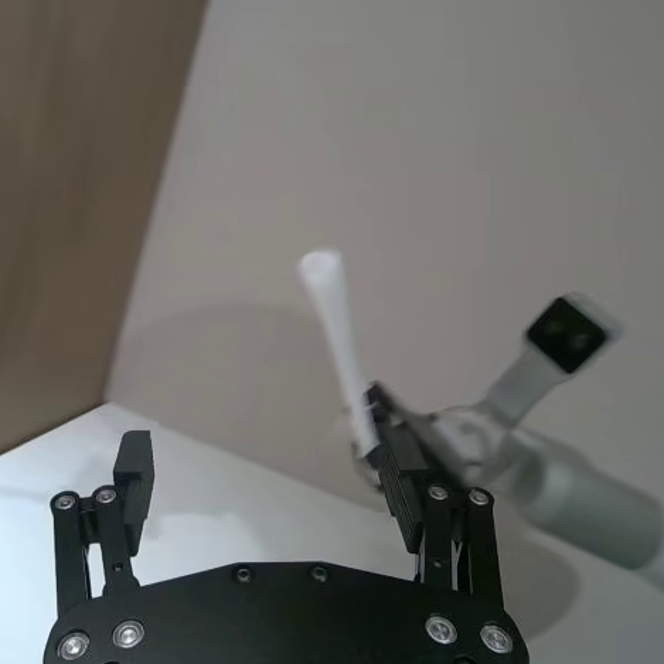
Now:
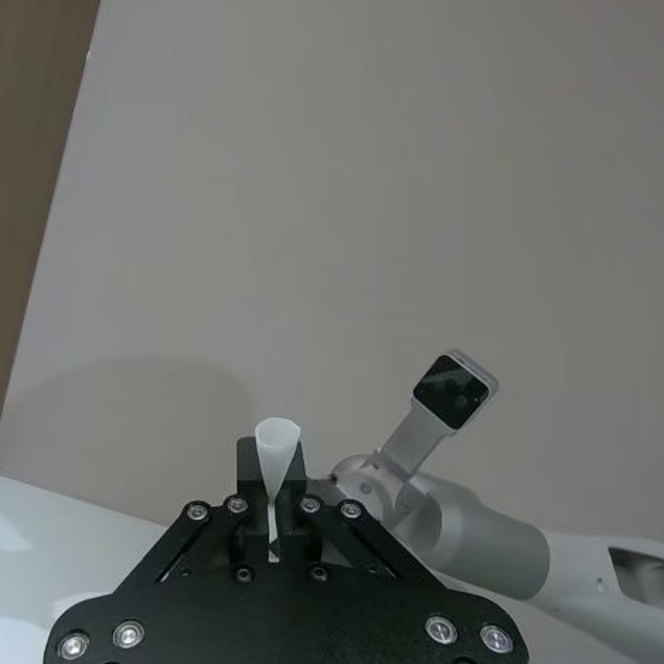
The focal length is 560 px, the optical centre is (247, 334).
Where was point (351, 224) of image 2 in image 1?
[468, 172]
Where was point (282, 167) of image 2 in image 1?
[397, 112]
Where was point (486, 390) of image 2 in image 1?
[604, 336]
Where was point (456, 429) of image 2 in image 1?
[570, 374]
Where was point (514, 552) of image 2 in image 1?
[626, 519]
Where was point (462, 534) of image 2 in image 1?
[568, 493]
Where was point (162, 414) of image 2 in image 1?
[262, 359]
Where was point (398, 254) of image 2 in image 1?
[518, 205]
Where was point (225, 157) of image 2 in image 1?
[338, 103]
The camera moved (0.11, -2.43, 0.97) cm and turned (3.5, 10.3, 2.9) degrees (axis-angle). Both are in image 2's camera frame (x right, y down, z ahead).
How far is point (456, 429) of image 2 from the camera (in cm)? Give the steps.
Same point in image 1: (570, 374)
Lens distortion: small
With the camera's turn undone = (570, 374) rotated by (-3.5, -10.3, -2.9) degrees = (451, 391)
Shift in y = 391 - 429 = -38 px
Pixels from centre = 391 - 334 = 57 px
Depth = (focal length · move down - pixels from centre · move ahead) / shift = (560 · (-2.43) - 57 · 0.97) / (-38) = (-1360.8 - 55.29) / (-38) = -1416.09 / (-38) = 37.3 cm
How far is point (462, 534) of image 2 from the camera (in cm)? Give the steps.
Same point in image 1: (568, 493)
Lens distortion: small
With the camera's turn undone = (568, 493) rotated by (-3.5, -10.3, -2.9) degrees = (458, 503)
Shift in y = 503 - 534 = -31 px
Pixels from centre = 503 - 334 = 169 px
Depth = (focal length · move down - pixels from centre · move ahead) / shift = (560 · (-2.43) - 169 · 0.97) / (-31) = (-1360.8 - 163.93) / (-31) = -1524.73 / (-31) = 49.2 cm
